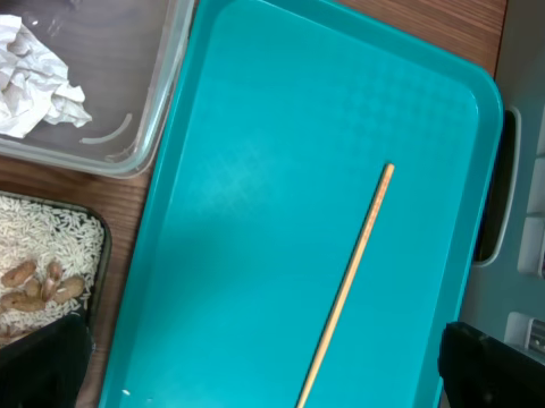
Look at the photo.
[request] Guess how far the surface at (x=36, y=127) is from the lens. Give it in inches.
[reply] 9.7 inches
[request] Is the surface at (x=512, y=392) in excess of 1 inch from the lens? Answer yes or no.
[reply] Yes
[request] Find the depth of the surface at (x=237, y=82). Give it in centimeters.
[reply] 29.4 centimeters
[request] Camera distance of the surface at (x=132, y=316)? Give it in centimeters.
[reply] 27.4 centimeters
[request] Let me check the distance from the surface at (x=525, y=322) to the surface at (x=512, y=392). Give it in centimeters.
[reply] 30.3 centimeters
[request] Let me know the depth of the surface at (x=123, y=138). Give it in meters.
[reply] 0.267 meters
